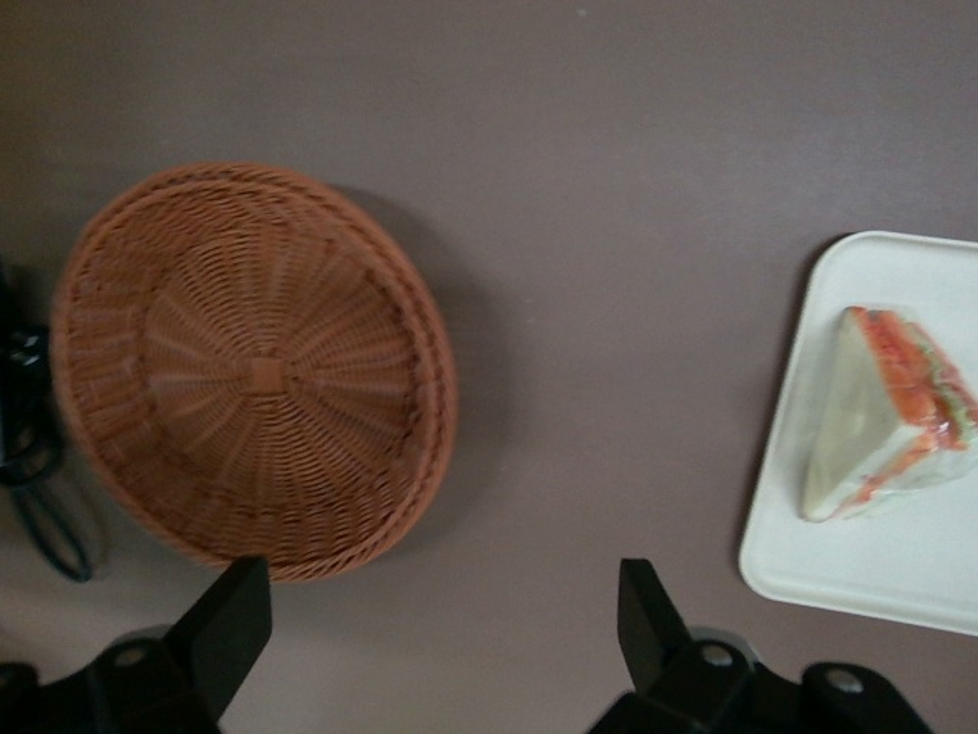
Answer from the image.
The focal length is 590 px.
How much should the claw move across and up or down to aim at the basket at (x=252, y=369) (meters)? Answer: left: 0.17, up: 0.01
The sandwich at (x=887, y=415), left of the hand or right of it? Answer: right
What lateral offset do the fingertips have to make up to be aligned with the tray at (x=902, y=568) (meters)? Answer: right: 0.31
